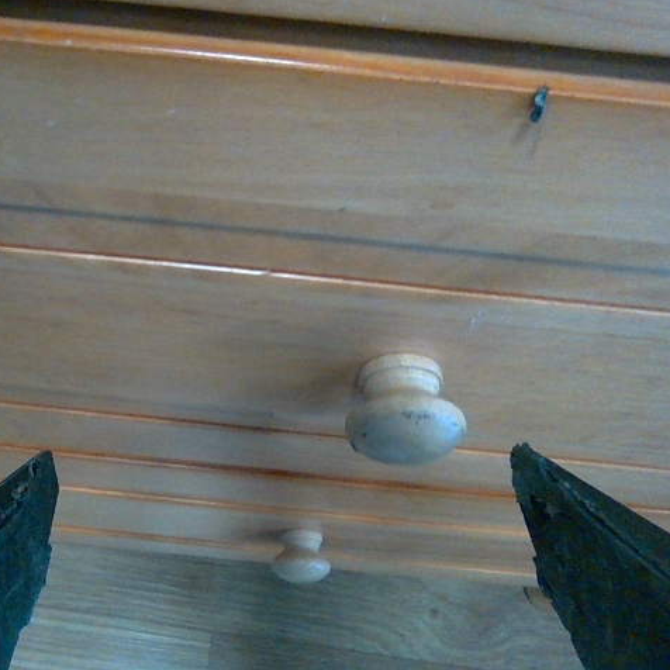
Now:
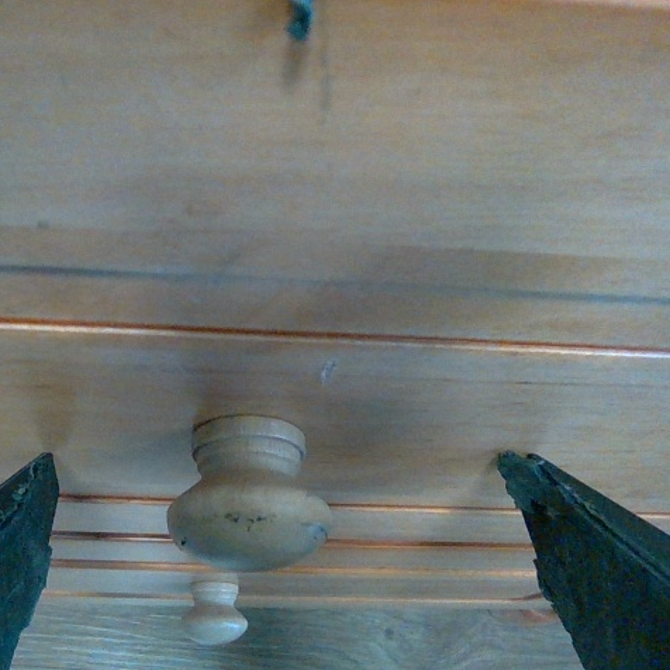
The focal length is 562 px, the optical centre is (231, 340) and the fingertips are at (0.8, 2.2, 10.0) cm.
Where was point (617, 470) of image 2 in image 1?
out of view
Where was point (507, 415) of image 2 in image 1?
[594, 363]
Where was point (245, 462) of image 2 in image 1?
[407, 384]
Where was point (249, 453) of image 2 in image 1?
[409, 378]
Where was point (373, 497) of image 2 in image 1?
[473, 439]
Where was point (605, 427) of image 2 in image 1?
[666, 378]
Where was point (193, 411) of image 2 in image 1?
[370, 348]
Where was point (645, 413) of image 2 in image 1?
out of view
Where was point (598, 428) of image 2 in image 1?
[661, 379]
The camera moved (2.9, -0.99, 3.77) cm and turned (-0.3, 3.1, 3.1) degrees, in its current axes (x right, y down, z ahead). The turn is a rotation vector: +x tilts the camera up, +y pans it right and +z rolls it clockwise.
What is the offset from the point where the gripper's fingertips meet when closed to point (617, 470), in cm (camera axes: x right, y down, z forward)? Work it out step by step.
Match in image 1: out of view, so can't triangulate
Estimated depth ≈ 10.7 cm
Right of the camera = (x − centre x) × depth ÷ focal length = (617 − 231) × 10.7 ÷ 562 = 7.3 cm
Down from the camera = (y − centre y) × depth ÷ focal length = (470 − 340) × 10.7 ÷ 562 = 2.5 cm
Offset = (right, down, depth) − fingertips = (7.3, 2.5, 10.7) − (0.8, 2.2, 10.0) = (6.5, 0.3, 0.7) cm
Between the fingers? no
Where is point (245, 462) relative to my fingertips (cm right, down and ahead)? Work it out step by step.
Match in image 1: (407, 384)
Lens distortion: small
Without the rotation = (407, 384) rotated by (0.3, -3.1, -3.1) degrees = (376, 372)
Shift in x = 376 − 245 = 131 px
Pixels from centre = 376 − 231 = 145 px
Depth = (focal length × move right − pixels from centre × move ahead) ÷ shift = (562 × 2.9 − 145 × 3.77) ÷ 131 = (1629.8 − 546.65) ÷ 131 = 1083.15 ÷ 131 = 8.3 cm
Right of the camera = (x − centre x) × depth ÷ focal length = (245 − 231) × 8.3 ÷ 562 = 0.2 cm
Down from the camera = (y − centre y) × depth ÷ focal length = (462 − 340) × 8.3 ÷ 562 = 1.8 cm
Offset = (right, down, depth) − fingertips = (0.2, 1.8, 8.3) − (0.8, 2.2, 10.0) = (-0.6, -0.4, -1.7) cm
Between the fingers? maybe
